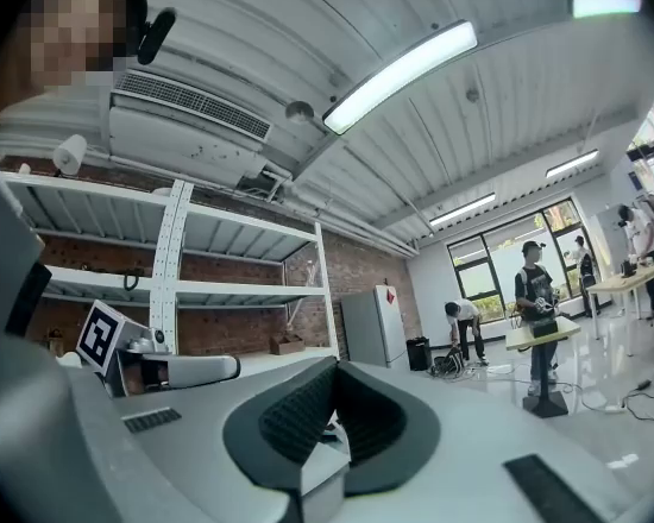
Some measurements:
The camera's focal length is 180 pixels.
1. Of the two, the surface at 232,251 and the brick wall at pixel 354,266, which one is farther back?
the brick wall at pixel 354,266
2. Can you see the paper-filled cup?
no
